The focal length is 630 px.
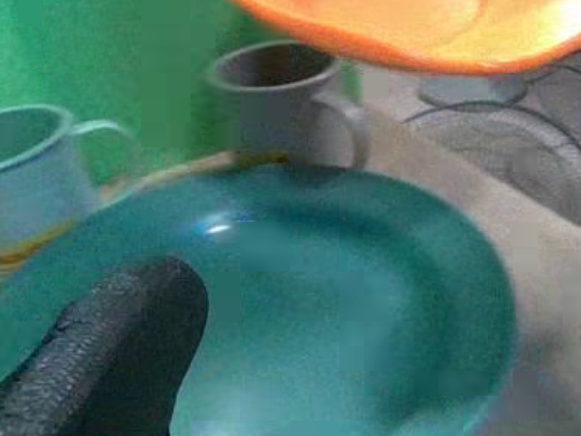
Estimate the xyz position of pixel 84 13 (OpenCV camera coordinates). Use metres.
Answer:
(-0.124, -0.124, 0.396)

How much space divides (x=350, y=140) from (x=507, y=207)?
0.101m

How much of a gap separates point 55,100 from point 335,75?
0.603 ft

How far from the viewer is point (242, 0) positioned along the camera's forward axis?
178 millimetres

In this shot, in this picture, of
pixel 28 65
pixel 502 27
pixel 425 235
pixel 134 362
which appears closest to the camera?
pixel 134 362

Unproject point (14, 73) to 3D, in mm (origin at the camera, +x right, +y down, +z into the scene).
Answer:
(-166, -87, 397)

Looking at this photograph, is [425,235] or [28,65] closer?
[425,235]

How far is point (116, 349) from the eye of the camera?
7.0 cm

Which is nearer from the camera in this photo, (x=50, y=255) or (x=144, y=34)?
(x=50, y=255)

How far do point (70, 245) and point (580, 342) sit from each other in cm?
24.2

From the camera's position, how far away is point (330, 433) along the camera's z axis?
9.10 inches

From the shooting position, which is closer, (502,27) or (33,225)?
(502,27)

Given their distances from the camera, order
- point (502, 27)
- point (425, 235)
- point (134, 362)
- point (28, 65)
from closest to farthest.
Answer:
point (134, 362) → point (502, 27) → point (425, 235) → point (28, 65)

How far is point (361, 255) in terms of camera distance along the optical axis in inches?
12.24

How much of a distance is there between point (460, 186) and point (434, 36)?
0.167 m

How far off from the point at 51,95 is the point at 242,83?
0.392 ft

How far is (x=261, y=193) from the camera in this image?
351 mm

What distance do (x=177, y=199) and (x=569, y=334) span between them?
0.683 feet

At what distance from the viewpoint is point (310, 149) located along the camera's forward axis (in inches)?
14.39

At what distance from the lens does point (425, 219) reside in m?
0.313

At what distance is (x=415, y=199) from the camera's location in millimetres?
325

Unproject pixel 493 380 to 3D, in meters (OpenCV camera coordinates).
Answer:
(0.072, 0.058, 0.215)

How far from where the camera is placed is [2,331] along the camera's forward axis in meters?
0.271
